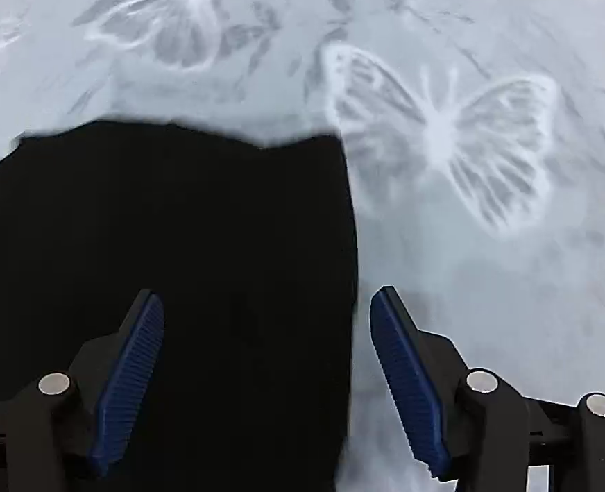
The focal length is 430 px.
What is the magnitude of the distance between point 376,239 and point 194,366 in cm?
9.1

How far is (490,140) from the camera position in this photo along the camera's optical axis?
0.175m

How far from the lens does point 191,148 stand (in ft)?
0.662

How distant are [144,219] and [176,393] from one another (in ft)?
0.268

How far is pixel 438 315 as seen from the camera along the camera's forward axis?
0.165 metres

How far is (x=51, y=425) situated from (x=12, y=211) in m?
0.204

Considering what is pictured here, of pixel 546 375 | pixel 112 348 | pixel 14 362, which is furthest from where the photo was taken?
pixel 14 362

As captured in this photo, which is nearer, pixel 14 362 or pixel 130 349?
pixel 130 349

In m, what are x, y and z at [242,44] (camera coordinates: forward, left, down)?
(0.214, 0.031, -0.108)

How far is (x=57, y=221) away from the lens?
8.05 inches

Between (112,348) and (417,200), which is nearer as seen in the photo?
(112,348)

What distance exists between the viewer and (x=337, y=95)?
0.196m

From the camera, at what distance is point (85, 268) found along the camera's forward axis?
0.632ft

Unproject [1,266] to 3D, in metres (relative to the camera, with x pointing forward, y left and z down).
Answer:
(0.205, 0.172, 0.017)

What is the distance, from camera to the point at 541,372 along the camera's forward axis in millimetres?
150

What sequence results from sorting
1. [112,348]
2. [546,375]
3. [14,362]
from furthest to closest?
[14,362], [546,375], [112,348]

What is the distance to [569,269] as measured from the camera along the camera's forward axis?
0.156 metres

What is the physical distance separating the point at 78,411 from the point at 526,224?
0.557ft

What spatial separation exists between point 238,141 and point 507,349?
0.151 m

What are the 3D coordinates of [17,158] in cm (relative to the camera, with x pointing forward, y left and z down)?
(22.8, 18.1, -5.1)

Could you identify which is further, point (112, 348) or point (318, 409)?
point (318, 409)

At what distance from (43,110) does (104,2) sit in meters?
0.094

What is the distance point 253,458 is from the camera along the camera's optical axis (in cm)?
15.9
